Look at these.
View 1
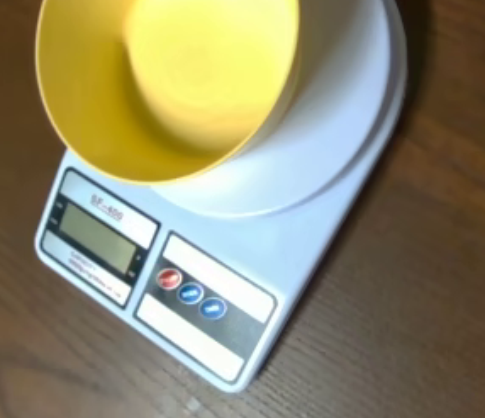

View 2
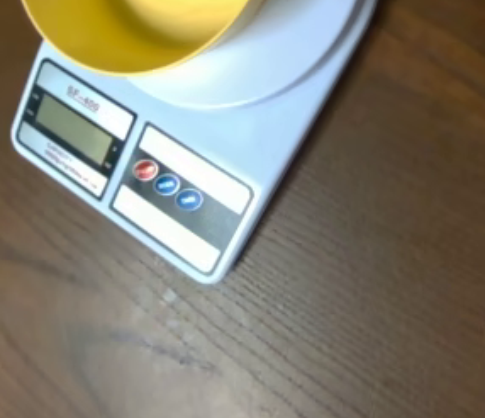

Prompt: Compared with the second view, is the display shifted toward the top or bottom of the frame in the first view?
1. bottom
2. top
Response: 1.

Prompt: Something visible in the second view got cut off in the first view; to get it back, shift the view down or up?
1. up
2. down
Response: 2.

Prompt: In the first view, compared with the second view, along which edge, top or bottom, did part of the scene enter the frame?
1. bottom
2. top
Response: 2.

